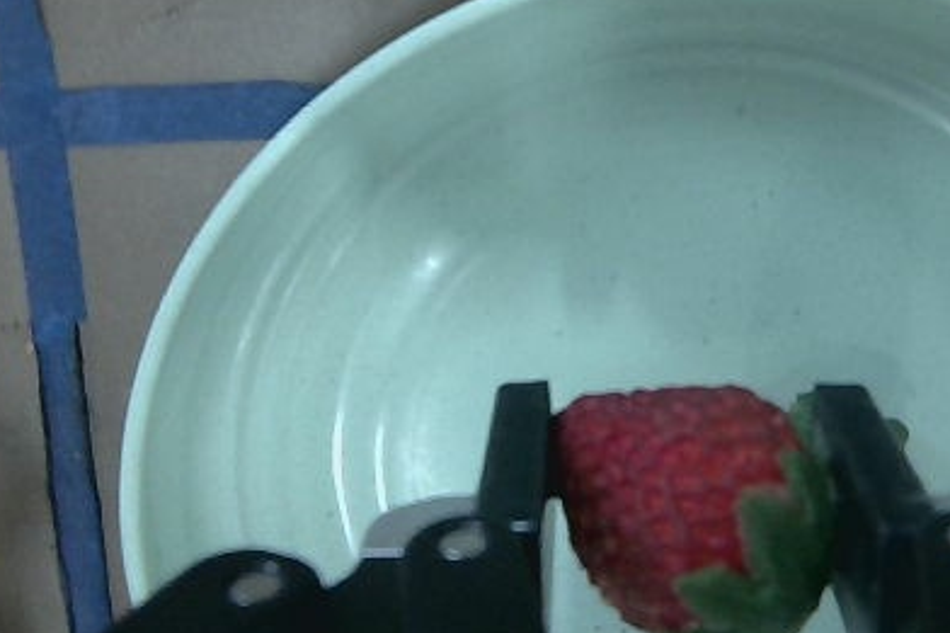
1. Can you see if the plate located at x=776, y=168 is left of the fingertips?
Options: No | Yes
No
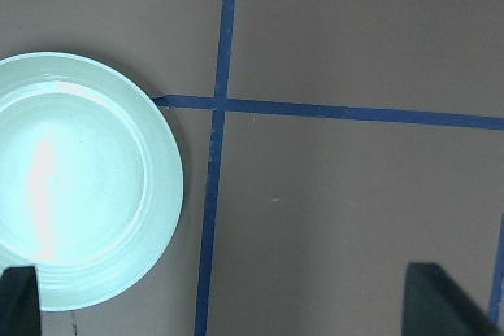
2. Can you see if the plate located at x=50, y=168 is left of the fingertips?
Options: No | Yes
Yes
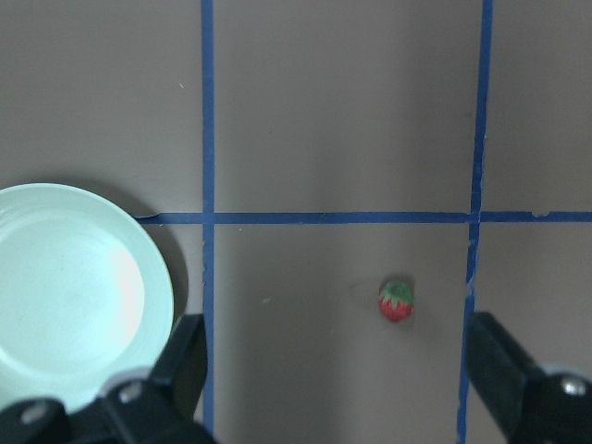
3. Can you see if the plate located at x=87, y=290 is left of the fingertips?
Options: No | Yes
Yes
